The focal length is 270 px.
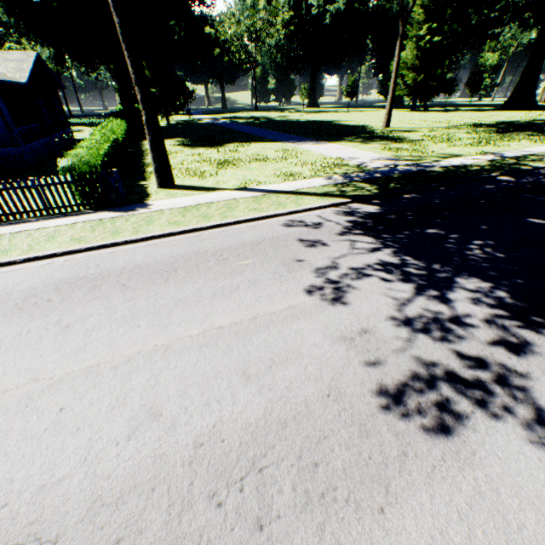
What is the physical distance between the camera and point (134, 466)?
3.02 metres

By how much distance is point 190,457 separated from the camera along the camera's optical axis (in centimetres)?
308

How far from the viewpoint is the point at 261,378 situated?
12.9 feet

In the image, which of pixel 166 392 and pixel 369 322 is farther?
pixel 369 322

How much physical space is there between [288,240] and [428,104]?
3563 inches

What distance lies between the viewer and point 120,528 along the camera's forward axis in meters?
2.59

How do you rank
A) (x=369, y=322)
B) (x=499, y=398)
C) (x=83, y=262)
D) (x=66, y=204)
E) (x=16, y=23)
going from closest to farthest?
(x=499, y=398), (x=369, y=322), (x=83, y=262), (x=66, y=204), (x=16, y=23)

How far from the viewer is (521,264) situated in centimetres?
628

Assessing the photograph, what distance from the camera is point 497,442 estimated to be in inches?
124

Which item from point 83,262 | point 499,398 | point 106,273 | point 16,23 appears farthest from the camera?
point 16,23

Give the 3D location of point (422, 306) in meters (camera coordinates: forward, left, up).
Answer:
(5.14, -2.84, -0.65)

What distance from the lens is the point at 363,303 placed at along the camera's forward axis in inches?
207

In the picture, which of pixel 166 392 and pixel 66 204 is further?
pixel 66 204

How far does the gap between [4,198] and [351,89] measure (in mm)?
62798

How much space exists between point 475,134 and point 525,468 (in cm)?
2891

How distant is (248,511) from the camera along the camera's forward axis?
2.67m

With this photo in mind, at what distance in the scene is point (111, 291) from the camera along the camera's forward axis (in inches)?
229

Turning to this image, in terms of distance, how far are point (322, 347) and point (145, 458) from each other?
273cm

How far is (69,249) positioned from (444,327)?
893cm

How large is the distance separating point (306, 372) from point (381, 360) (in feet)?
3.89

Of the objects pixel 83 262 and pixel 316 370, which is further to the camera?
pixel 83 262

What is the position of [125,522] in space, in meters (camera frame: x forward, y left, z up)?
(2.62, 1.41, -2.41)

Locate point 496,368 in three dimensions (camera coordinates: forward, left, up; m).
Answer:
(3.98, -3.28, -1.40)
